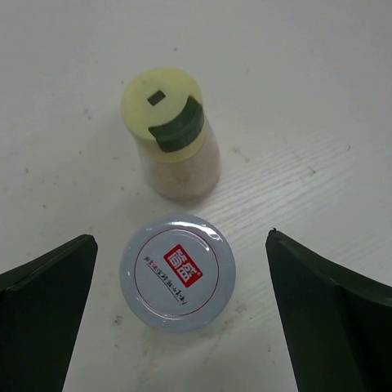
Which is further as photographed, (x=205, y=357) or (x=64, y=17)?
(x=64, y=17)

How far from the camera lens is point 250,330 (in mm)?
243

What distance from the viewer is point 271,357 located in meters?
0.236

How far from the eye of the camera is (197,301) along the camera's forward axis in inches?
6.37

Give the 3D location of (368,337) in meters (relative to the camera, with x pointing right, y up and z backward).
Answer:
(0.035, -0.029, -0.065)

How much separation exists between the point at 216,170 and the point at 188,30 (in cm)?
15.6

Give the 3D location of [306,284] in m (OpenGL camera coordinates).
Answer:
(0.034, -0.028, -0.100)

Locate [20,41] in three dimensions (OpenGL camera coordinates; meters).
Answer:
(-0.186, 0.164, -0.334)

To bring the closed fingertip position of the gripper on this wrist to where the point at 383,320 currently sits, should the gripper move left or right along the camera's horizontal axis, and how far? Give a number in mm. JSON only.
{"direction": "right", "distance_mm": 43}

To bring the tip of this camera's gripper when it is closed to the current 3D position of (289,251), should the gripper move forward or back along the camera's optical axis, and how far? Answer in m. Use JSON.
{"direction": "back", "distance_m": 0.033}

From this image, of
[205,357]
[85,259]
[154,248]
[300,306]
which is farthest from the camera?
[205,357]

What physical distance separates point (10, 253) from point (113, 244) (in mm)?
93

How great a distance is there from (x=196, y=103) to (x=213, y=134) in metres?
0.104

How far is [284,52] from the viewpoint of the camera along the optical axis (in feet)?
0.990

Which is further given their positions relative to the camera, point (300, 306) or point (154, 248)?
point (154, 248)

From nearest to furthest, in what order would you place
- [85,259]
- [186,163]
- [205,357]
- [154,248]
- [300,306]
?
1. [300,306]
2. [85,259]
3. [154,248]
4. [186,163]
5. [205,357]

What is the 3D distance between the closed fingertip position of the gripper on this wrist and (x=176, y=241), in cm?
2.0

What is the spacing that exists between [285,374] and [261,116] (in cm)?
20.9

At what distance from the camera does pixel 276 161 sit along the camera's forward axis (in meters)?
0.275

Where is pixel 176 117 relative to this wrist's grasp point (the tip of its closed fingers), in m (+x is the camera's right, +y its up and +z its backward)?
(-0.003, 0.063, -0.027)

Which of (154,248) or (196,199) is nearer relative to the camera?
(154,248)

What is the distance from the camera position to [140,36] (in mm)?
321

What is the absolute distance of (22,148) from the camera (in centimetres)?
30.0

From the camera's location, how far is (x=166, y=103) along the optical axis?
17.8cm

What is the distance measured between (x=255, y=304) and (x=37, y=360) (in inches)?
7.21

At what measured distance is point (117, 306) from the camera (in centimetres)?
25.6

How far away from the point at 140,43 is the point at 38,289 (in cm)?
28.7
